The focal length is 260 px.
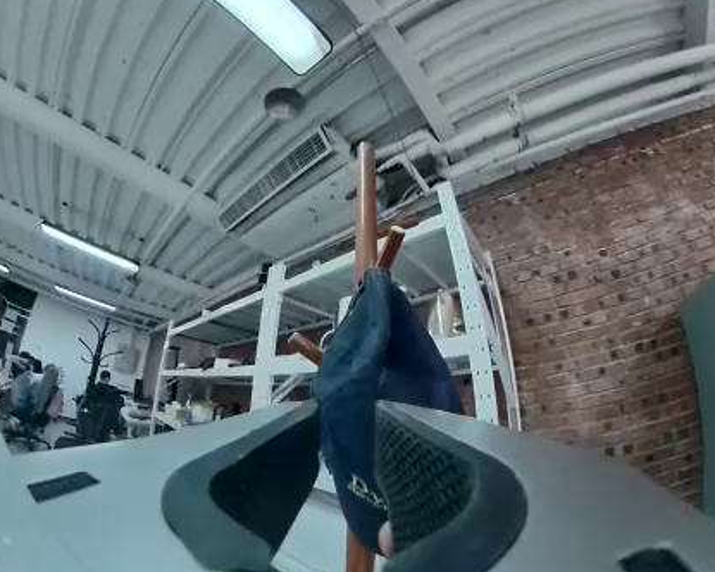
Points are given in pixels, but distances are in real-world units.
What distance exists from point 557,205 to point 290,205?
1656 millimetres

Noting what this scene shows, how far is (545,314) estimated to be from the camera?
1.078 meters

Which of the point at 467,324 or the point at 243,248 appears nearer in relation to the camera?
the point at 467,324

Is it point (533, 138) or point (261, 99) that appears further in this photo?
point (261, 99)

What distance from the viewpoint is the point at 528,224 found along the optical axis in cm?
125.8

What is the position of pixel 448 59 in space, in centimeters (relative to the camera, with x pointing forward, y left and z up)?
(109.7, -50.4, 122.6)

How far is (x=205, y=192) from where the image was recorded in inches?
77.12

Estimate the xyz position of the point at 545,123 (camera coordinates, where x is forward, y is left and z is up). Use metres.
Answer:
(1.046, -0.981, 0.839)

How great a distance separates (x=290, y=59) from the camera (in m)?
0.827

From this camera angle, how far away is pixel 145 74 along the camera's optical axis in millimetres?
1008

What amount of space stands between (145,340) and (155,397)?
3962mm

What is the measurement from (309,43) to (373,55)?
1.665 feet

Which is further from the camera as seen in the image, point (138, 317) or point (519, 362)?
point (138, 317)

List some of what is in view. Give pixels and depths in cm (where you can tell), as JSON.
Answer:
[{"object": "cap", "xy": [360, 376]}, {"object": "rack pole", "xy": [364, 216], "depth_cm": 39.0}]

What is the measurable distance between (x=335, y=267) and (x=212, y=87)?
1334mm

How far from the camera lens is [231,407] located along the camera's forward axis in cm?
144.2

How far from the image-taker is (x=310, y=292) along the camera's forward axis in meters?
1.348

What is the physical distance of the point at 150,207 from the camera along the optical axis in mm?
2071
